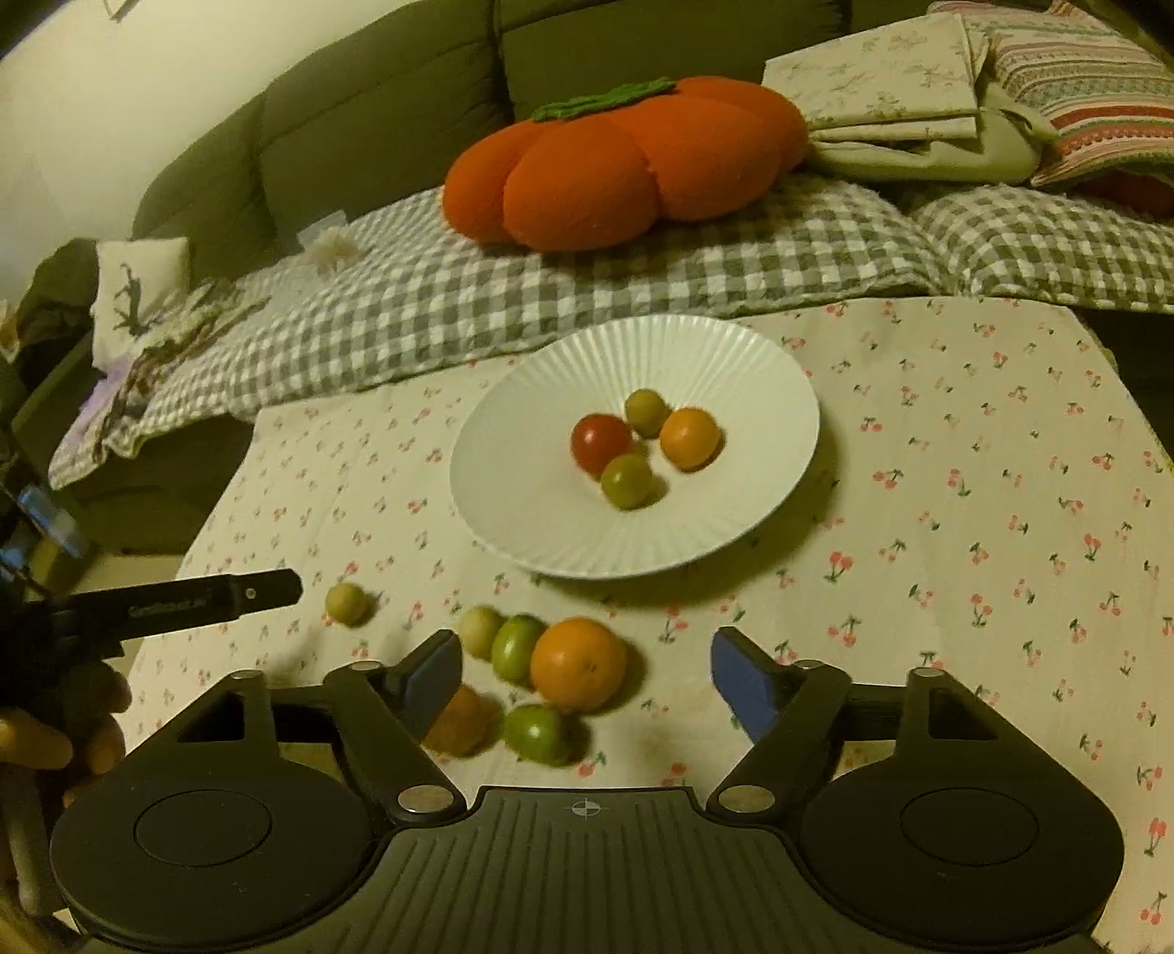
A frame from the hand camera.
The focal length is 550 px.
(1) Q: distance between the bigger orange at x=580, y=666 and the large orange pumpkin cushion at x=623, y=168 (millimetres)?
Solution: 352 millimetres
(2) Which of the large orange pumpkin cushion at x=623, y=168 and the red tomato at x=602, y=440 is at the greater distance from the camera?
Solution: The large orange pumpkin cushion
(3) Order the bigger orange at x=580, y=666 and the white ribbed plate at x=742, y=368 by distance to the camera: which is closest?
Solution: The bigger orange
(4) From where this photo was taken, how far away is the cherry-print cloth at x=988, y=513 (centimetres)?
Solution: 23 centimetres
